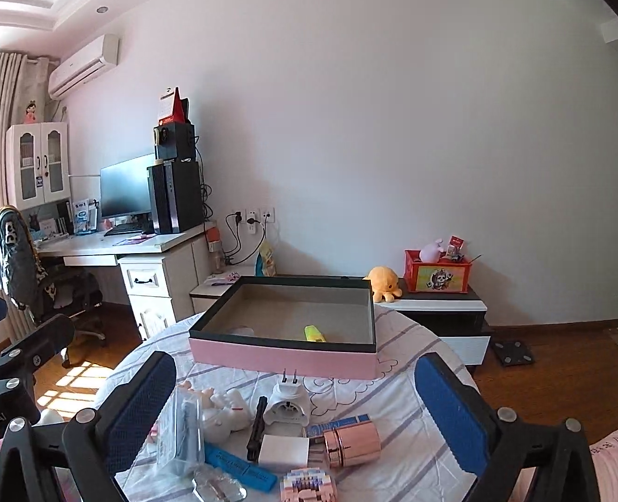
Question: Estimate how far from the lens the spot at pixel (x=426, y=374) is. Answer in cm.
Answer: 9.6 centimeters

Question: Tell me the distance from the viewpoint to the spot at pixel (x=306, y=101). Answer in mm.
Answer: 1416 millimeters

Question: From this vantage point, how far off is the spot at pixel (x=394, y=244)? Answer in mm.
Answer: 1540 millimeters

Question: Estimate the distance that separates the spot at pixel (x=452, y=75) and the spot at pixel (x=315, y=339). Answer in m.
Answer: 1.614 meters

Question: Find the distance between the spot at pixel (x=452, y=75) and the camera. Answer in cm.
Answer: 124.5 centimeters

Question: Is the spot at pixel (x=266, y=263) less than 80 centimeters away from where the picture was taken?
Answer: no

